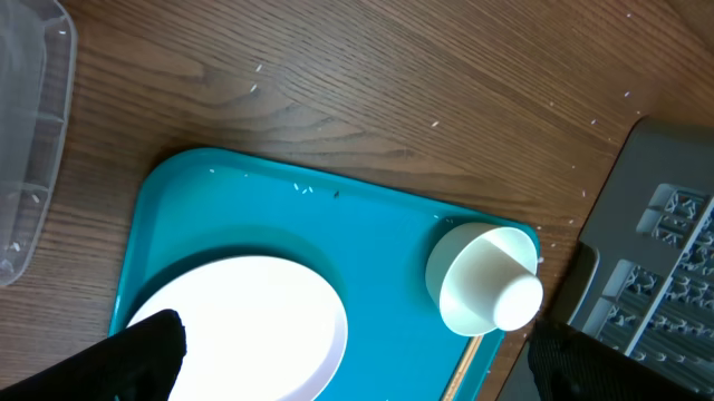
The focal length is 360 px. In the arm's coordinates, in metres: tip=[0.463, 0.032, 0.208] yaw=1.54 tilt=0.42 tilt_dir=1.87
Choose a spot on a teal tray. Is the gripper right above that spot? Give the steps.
Teal tray: at (229, 204)
Spot straight below the gripper: (252, 167)
Offset right in the picture ≈ -0.018 m
Offset up in the picture ≈ -0.029 m
Picture right, in the arm's axes = (cos(yaw), sin(yaw)) = (cos(1.54), sin(1.54)) = (0.031, 1.000)
Picture up, in the arm's axes = (-sin(yaw), cos(yaw)) = (-1.000, 0.031)
Move = offset right × picture right + offset up × picture up = -0.018 × (0.031, 1.000) + (-0.029) × (-1.000, 0.031) = (0.028, -0.019) m
Target = tip + move = (0.463, 0.032) + (0.028, -0.019) = (0.491, 0.013) m
Distance to move = √(0.028² + (-0.019)²) = 0.034 m
Lined up (within 0.02 m)? 0.034 ≥ 0.02, so no
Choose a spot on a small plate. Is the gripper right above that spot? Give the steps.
Small plate: at (259, 307)
Spot straight below the gripper: (252, 167)
Offset right in the picture ≈ -0.004 m
Offset up in the picture ≈ -0.121 m
Picture right, in the arm's axes = (cos(yaw), sin(yaw)) = (cos(1.54), sin(1.54)) = (0.031, 1.000)
Picture up, in the arm's axes = (-sin(yaw), cos(yaw)) = (-1.000, 0.031)
Move = offset right × picture right + offset up × picture up = -0.004 × (0.031, 1.000) + (-0.121) × (-1.000, 0.031) = (0.121, -0.008) m
Target = tip + move = (0.463, 0.032) + (0.121, -0.008) = (0.584, 0.024) m
Distance to move = √(0.121² + (-0.008)²) = 0.121 m
Lined up (within 0.02 m)? 0.121 ≥ 0.02, so no
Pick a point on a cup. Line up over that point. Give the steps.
Cup: at (484, 287)
Spot straight below the gripper: (252, 167)
Offset right in the picture ≈ 0.180 m
Offset up in the picture ≈ -0.109 m
Picture right, in the arm's axes = (cos(yaw), sin(yaw)) = (cos(1.54), sin(1.54)) = (0.031, 1.000)
Picture up, in the arm's axes = (-sin(yaw), cos(yaw)) = (-1.000, 0.031)
Move = offset right × picture right + offset up × picture up = 0.180 × (0.031, 1.000) + (-0.109) × (-1.000, 0.031) = (0.115, 0.177) m
Target = tip + move = (0.463, 0.032) + (0.115, 0.177) = (0.578, 0.209) m
Distance to move = √(0.115² + 0.177²) = 0.211 m
Lined up before moving (within 0.02 m)? 0.211 ≥ 0.02, so no
